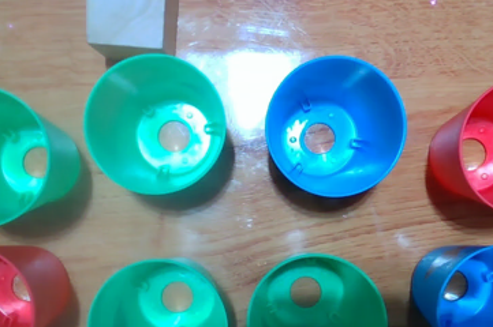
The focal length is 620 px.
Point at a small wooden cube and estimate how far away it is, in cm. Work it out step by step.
Location: (133, 0)
Endpoints: (86, 11), (178, 11)
Apparent span = 178 − 86 = 92 px
Real span ≈ 5.9 cm
Depth = focal length × real span ÷ apparent span = 620 × 5.9 ÷ 92 = 39.8 cm
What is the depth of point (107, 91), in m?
0.348
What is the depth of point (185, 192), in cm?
42.7
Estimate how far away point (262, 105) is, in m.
0.426
